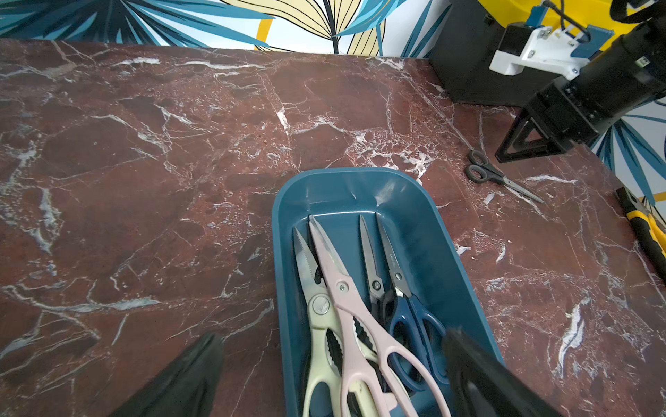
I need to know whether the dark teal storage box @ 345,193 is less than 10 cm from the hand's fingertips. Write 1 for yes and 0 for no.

0

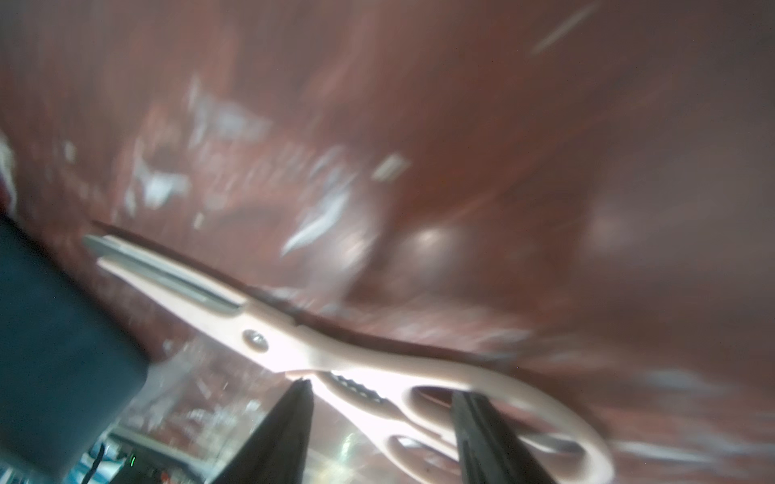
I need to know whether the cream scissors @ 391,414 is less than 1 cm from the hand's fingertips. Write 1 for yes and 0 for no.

0

